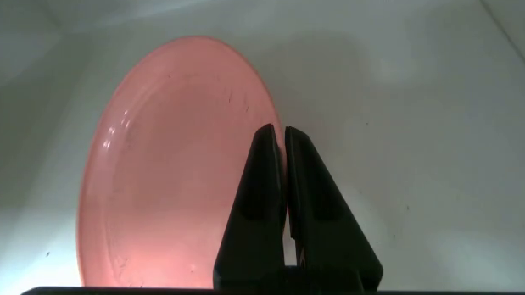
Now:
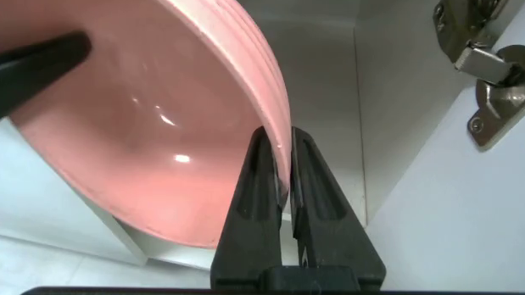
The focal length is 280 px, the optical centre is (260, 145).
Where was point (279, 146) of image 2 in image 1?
moved
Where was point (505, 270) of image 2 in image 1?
out of view
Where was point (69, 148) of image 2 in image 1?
out of view
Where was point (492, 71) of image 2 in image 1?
out of view
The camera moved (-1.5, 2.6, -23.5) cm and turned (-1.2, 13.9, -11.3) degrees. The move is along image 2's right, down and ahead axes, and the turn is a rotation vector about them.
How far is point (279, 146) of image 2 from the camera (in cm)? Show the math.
In image 1: it moved, so can't triangulate
Depth by eye ≈ 8.9 cm
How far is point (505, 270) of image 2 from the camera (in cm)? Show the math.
In image 1: out of view, so can't triangulate
Depth by eye ≈ 13.7 cm
